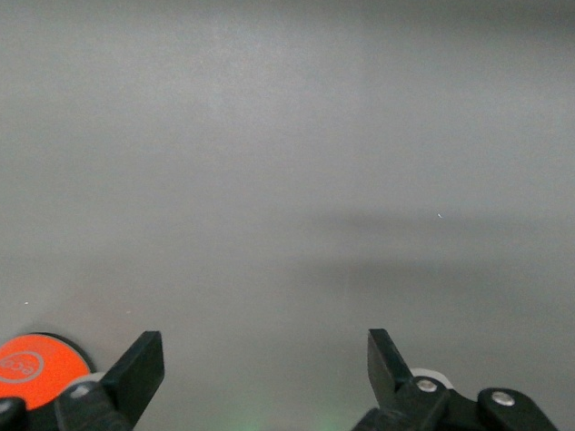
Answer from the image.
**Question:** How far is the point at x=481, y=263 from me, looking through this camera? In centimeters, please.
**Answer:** 56.4

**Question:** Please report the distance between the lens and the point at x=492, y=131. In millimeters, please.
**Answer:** 518

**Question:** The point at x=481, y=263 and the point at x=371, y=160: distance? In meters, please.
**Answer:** 0.249

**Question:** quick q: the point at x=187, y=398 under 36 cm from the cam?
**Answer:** no

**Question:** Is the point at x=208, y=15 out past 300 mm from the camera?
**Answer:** yes

